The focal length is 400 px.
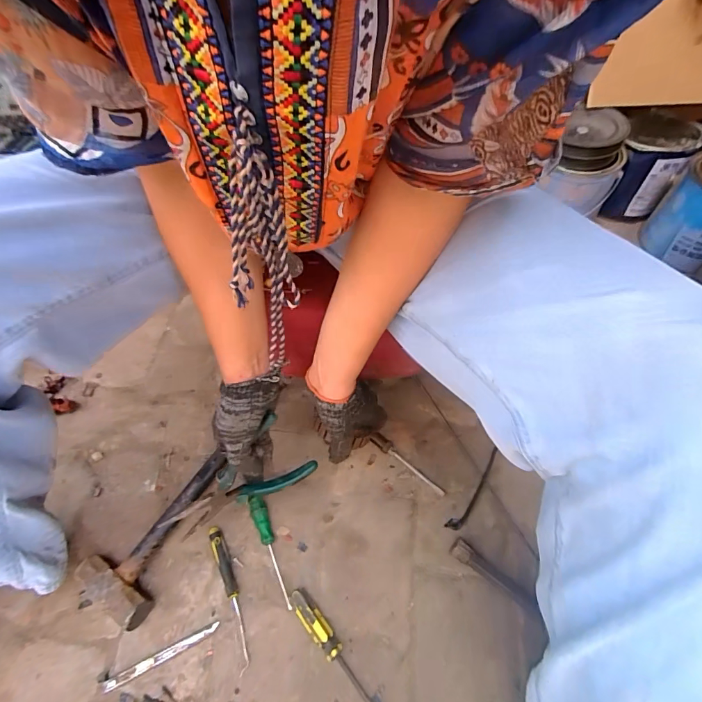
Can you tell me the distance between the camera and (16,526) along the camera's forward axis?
42.3 cm

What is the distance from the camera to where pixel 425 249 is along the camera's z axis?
0.339 meters

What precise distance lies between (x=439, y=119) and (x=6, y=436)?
461 mm

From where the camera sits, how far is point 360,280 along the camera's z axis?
1.201 ft

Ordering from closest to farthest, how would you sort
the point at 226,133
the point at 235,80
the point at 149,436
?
the point at 235,80, the point at 226,133, the point at 149,436

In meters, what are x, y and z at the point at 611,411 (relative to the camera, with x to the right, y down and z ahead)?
(0.149, 0.035, 0.227)

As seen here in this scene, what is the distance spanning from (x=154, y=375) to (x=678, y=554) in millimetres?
715

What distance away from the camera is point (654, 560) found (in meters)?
0.223

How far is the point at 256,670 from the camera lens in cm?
45.9

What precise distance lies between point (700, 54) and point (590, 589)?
1053 millimetres

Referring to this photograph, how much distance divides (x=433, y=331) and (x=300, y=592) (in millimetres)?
371

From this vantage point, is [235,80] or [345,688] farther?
[345,688]

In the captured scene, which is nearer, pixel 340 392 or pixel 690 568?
pixel 690 568

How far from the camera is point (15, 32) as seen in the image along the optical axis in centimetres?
18.9

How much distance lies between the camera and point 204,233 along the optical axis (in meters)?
0.349

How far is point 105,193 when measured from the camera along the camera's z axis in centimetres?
34.5

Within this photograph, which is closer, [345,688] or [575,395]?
[575,395]

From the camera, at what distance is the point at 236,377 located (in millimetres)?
427

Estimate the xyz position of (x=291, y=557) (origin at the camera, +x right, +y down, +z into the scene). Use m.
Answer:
(-0.078, 0.271, 0.521)

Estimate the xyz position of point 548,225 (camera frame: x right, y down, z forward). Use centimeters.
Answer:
(15.0, -9.5, 30.3)

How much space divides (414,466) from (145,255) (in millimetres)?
440

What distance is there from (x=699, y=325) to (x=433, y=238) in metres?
0.187

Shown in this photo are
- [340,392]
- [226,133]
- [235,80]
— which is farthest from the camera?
[340,392]
